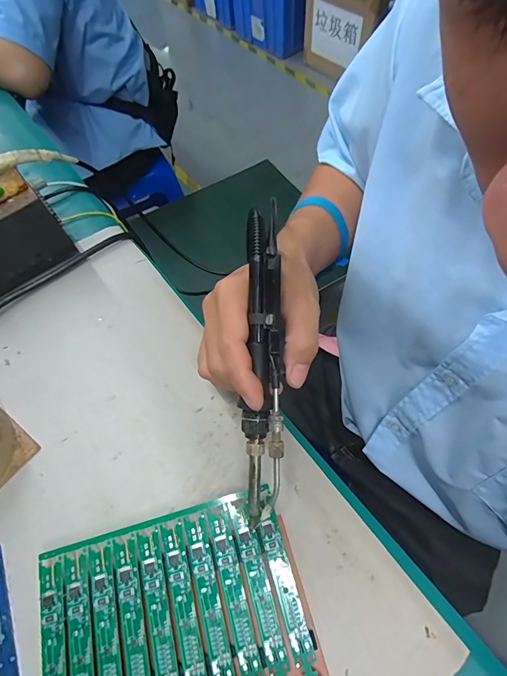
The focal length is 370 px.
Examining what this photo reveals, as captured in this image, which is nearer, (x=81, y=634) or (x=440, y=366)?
(x=81, y=634)

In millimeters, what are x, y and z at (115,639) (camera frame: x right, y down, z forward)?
(-88, 193, 229)

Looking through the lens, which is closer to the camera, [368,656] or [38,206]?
[368,656]

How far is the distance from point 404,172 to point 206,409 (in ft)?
0.80

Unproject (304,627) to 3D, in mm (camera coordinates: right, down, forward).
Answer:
(33, 186, 227)

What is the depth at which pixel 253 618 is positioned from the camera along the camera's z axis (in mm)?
230

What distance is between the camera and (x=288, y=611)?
0.23 meters

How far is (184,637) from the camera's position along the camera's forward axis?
0.23 meters

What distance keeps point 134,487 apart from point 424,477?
28.8 centimetres

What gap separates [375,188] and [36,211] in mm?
305

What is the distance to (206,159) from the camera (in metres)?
1.71

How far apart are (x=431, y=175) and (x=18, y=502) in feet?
1.27

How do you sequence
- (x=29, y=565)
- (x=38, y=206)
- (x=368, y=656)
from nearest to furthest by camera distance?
(x=368, y=656) → (x=29, y=565) → (x=38, y=206)

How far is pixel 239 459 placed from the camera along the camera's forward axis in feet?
0.96

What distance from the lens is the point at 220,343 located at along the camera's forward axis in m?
0.25

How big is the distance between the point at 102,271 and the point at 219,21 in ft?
8.33

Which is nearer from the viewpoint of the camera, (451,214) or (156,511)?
(451,214)

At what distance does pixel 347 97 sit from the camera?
369 millimetres

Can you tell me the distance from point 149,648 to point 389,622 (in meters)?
0.16

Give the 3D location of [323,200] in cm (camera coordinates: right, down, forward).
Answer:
(7.2, -13.9, 38.3)

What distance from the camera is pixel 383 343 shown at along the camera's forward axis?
0.37m

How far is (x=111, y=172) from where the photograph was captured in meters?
0.87

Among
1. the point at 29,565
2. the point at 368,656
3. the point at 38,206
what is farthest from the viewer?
the point at 38,206
